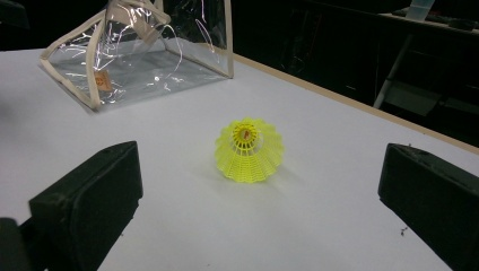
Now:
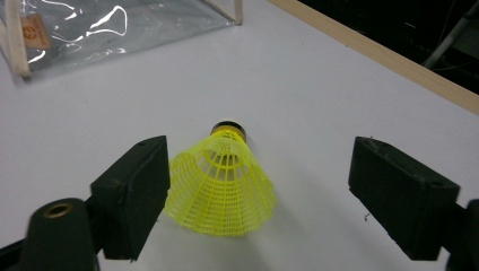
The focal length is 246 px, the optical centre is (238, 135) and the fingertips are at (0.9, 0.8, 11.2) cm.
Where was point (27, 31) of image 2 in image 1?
[98, 80]
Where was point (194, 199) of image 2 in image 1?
[231, 165]
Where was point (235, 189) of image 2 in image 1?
[254, 159]
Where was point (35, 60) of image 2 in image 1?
[105, 97]
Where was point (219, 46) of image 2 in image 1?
[221, 91]
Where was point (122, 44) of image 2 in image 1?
[156, 89]
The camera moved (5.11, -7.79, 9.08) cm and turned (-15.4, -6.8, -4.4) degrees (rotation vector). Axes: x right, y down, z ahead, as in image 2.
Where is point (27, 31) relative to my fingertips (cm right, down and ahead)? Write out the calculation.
Match in image 1: (98, 80)
Lens distortion: small
Corrected for the turn = (98, 80) rotated by (15.4, 6.8, 4.4) degrees = (129, 0)
Parallax in x = 129 - 27 = 102 px
Pixels from centre = 129 - 238 = -109 px
Depth = (focal length * move right - pixels from centre * move ahead) / parallax = (246 * 5.11 - (-109) * 9.08) / 102 = (1257.06 - (-989.72)) / 102 = 2246.78 / 102 = 22.0 cm
Right of the camera ~ -19.0 cm
Down from the camera ~ -9.5 cm
Offset = (right, down, depth) - fingertips = (-19.0, -9.5, 22.0) - (0.9, 0.8, 11.2) = (-19.9, -10.3, 10.8) cm
Between the fingers? no
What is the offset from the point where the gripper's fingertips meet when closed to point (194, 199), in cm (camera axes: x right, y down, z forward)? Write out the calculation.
Match in image 1: (231, 165)
Lens distortion: small
Corrected for the turn = (231, 165) rotated by (15.4, 6.8, 4.4) degrees = (261, 99)
Parallax in y = 99 - 199 = -100 px
Pixels from centre = 99 - 135 = -36 px
Depth = (focal length * move down - pixels from centre * move ahead) / parallax = (246 * (-7.79) - (-36) * 9.08) / (-100) = (-1916.34 - (-326.88)) / (-100) = -1589.46 / (-100) = 15.9 cm
Right of the camera = (x - centre x) * depth / focal length = (194 - 238) * 15.9 / 246 = -2.8 cm
Down from the camera = (y - centre y) * depth / focal length = (199 - 135) * 15.9 / 246 = 4.1 cm
Offset = (right, down, depth) - fingertips = (-2.8, 4.1, 15.9) - (0.9, 0.8, 11.2) = (-3.7, 3.3, 4.7) cm
Between the fingers? no
